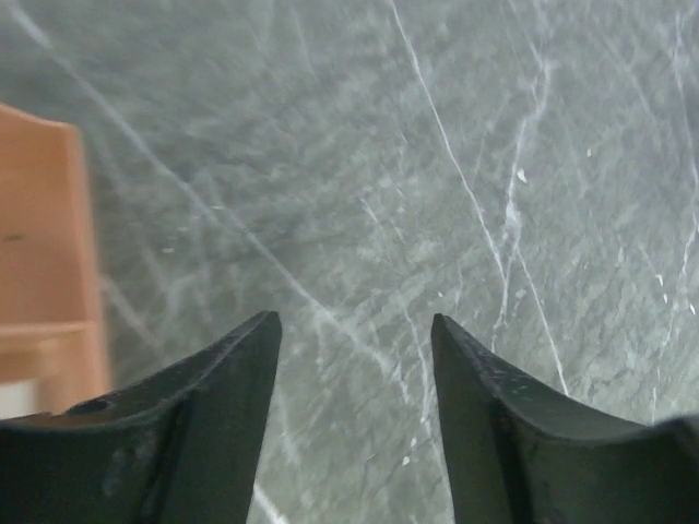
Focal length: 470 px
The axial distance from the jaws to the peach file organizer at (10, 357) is 0.8 centimetres.
